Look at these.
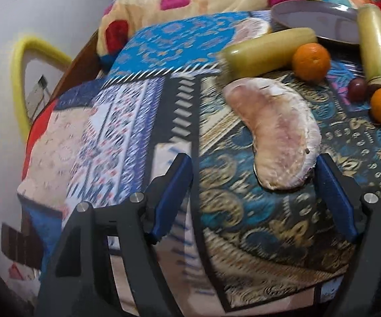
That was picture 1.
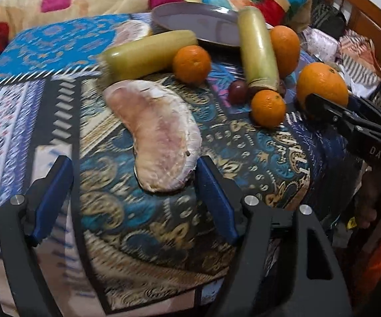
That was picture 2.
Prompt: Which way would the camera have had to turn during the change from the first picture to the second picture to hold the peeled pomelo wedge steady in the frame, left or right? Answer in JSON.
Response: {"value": "left"}

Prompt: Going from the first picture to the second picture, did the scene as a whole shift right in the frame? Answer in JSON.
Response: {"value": "no"}

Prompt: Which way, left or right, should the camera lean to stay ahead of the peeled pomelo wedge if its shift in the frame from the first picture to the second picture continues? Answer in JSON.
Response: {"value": "left"}

